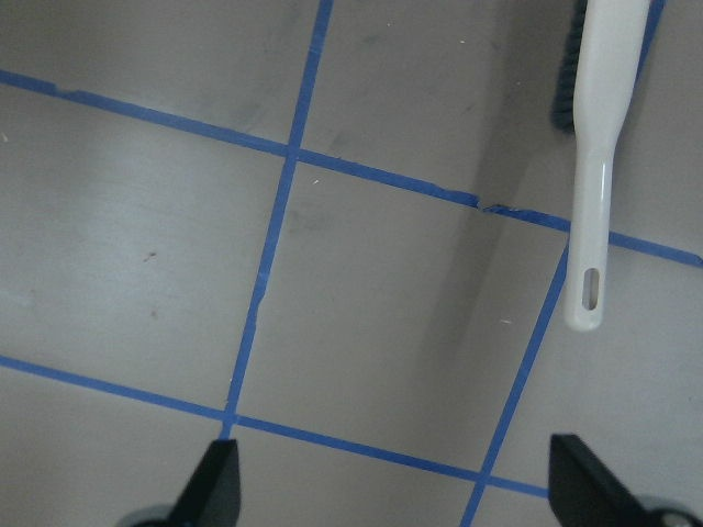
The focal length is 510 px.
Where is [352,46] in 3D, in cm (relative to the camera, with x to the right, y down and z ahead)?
(-0.1, -16.6, 38.5)

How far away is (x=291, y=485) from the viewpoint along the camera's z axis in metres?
0.47

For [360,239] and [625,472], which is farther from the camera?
[625,472]

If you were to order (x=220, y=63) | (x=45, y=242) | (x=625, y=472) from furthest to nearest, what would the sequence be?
(x=625, y=472) → (x=45, y=242) → (x=220, y=63)

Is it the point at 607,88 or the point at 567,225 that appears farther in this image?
the point at 567,225

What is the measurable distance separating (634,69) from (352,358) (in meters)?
0.30

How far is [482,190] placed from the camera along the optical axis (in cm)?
40.8

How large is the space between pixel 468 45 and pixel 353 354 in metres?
0.26

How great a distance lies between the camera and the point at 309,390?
45.0cm

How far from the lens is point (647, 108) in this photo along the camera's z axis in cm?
39.1

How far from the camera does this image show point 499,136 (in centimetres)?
39.8

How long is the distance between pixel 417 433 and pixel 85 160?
0.36 meters

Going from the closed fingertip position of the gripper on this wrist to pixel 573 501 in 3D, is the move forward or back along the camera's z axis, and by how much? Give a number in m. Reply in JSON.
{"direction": "back", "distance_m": 0.031}

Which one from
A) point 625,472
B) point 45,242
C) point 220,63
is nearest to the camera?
point 220,63

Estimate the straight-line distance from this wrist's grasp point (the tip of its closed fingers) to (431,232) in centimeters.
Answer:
27.5

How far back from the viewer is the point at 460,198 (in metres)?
0.41

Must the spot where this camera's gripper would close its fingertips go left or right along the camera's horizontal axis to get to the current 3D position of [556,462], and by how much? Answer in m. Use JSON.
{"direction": "right", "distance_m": 0.044}

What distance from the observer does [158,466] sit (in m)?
0.47

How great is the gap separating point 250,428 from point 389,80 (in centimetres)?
32.1

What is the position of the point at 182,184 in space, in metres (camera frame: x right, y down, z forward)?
(-0.137, -0.065, 0.411)

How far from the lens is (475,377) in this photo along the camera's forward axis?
1.461 feet

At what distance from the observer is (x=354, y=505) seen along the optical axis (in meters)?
0.48

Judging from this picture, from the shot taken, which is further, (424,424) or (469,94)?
(424,424)

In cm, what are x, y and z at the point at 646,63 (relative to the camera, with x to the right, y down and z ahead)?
(22.2, -15.3, 38.3)

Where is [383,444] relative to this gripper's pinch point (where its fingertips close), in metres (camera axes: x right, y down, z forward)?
(0.016, 0.104, 0.301)

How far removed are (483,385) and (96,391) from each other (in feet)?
1.13

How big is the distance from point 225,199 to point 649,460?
44.1cm
